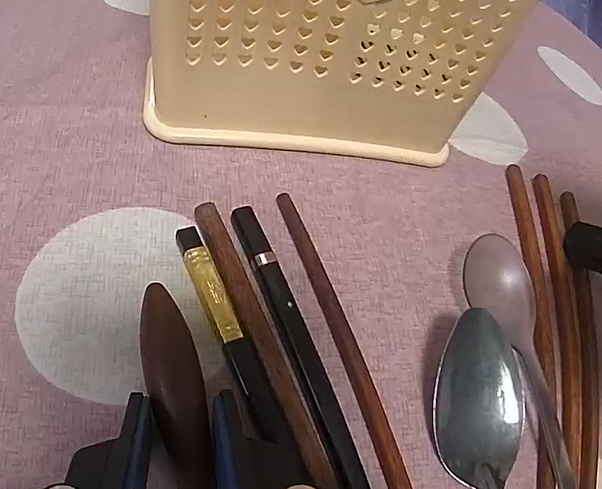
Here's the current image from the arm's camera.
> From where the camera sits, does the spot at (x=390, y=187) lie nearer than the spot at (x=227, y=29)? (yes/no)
No.
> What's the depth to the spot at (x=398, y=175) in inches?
7.9
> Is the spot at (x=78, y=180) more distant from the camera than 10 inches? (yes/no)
No.
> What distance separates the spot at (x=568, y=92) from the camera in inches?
12.4
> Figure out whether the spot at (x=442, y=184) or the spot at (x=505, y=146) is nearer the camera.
spot at (x=442, y=184)
